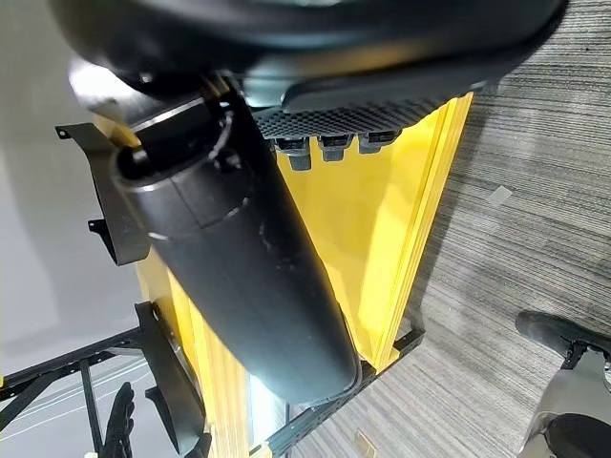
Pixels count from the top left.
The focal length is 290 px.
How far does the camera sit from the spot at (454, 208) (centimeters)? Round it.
66 centimeters

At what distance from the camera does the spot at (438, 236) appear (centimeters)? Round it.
71 centimeters

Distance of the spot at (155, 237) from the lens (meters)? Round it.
0.06 meters

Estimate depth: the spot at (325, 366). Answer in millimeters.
85 millimeters

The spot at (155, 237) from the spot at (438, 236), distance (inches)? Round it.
29 inches

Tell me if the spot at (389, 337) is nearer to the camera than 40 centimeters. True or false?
false

